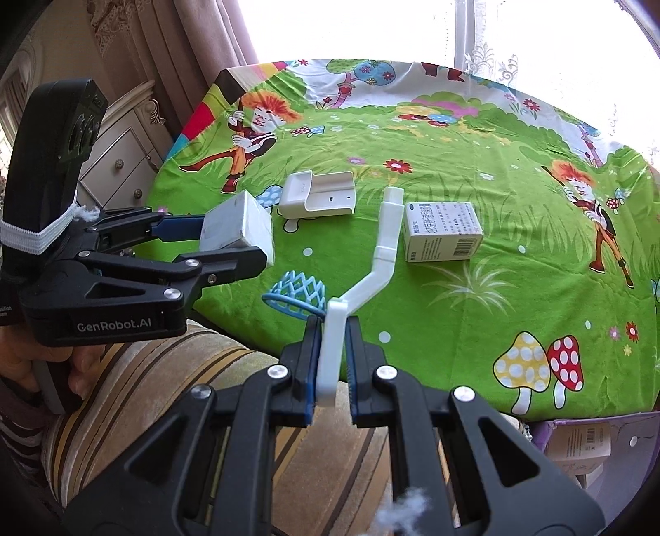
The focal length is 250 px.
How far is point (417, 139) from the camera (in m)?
0.356
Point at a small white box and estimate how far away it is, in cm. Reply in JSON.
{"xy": [438, 231], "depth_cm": 20.0}
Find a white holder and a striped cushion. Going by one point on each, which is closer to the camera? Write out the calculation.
White holder: at (305, 196), depth: about 26.7 cm
Striped cushion: at (317, 457), depth: about 9.9 cm
Compare the depths: 9.9 < 26.7
Closer to the camera: striped cushion
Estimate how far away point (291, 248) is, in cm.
25.9
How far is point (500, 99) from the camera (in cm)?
39.0
